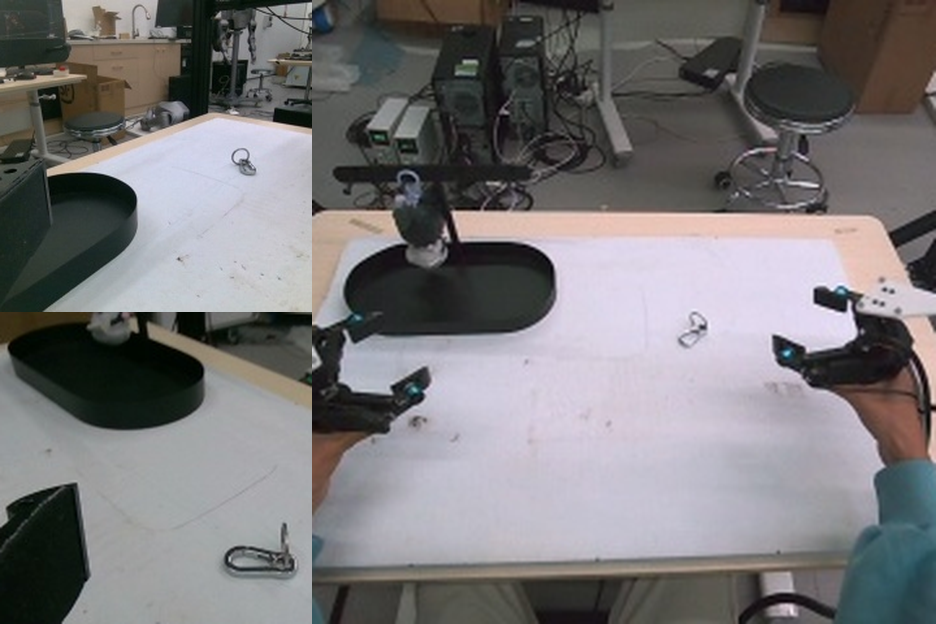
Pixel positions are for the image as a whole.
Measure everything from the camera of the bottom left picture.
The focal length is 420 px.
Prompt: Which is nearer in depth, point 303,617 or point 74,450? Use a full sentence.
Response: Of point 303,617 and point 74,450, nearest the camera position is point 303,617.

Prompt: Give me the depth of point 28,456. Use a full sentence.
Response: The estimated depth of point 28,456 from the camera is 16.2 inches.

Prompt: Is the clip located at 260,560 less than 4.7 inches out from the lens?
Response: no

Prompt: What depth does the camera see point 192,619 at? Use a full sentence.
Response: The z-distance from the camera to point 192,619 is 9.6 inches.

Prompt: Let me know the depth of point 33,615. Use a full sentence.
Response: Relative to the camera, point 33,615 sits at a depth of 2.9 inches.

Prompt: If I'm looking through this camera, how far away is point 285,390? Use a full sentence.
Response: Along the camera's viewing axis, point 285,390 is 20.6 inches out.

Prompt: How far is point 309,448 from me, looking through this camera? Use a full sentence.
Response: Point 309,448 has a depth from the camera of 14.9 inches.

